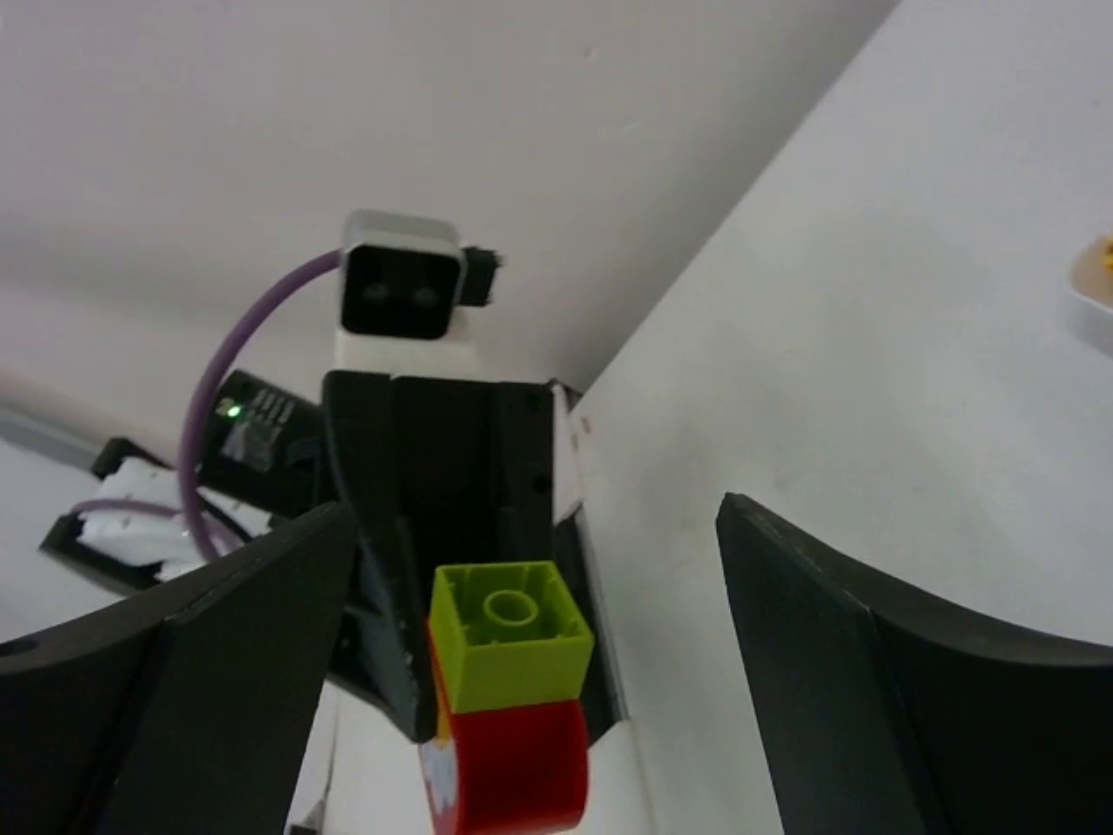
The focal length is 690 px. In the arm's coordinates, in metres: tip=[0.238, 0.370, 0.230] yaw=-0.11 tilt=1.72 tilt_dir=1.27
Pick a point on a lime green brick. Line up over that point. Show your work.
Lime green brick: at (512, 635)
Going straight down, the gripper lands at: (1041, 788)
Error right in the picture ~ -0.027 m
Error up in the picture ~ -0.010 m (measured parallel to the ground, though from here the point appears above the landing spot)
Picture right, in the arm's axes = (cos(yaw), sin(yaw)) = (cos(-0.11), sin(-0.11)) = (0.994, -0.110)
Picture up, in the arm's axes = (-sin(yaw), cos(yaw)) = (0.110, 0.994)
Move = error right * picture right + error up * picture up = -0.027 * (0.994, -0.110) + (-0.010) * (0.110, 0.994) = (-0.028, -0.007) m
Target = tip + move = (0.238, 0.370) + (-0.028, -0.007) = (0.210, 0.363) m
Distance to move = sqrt((-0.028)**2 + (-0.007)**2) = 0.029 m
Lined up before the move (within 0.02 m)? 0.029 >= 0.02, so no
